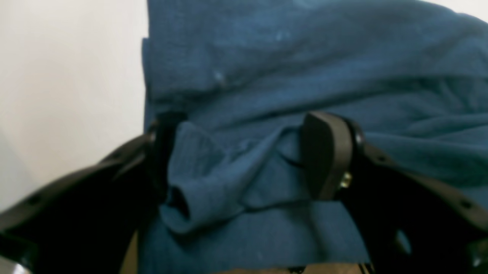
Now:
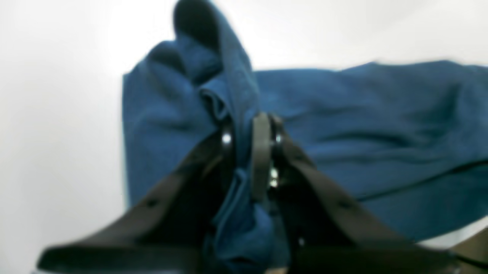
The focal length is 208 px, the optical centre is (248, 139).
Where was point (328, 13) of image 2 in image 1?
out of view
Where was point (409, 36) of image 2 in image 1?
out of view
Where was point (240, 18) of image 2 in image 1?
out of view
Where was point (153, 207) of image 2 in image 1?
on the gripper
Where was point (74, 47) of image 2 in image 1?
out of view
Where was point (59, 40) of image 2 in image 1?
out of view
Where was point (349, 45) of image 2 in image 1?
out of view
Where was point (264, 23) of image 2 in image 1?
out of view
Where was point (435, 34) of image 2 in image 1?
out of view
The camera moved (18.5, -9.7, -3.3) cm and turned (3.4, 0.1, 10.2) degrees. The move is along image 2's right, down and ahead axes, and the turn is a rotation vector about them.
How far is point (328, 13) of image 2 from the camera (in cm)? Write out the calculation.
In image 1: out of view, so can't triangulate
Depth by eye ≈ 20.3 cm
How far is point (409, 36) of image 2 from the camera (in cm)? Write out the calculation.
In image 1: out of view, so can't triangulate
Depth by eye ≈ 21.3 cm
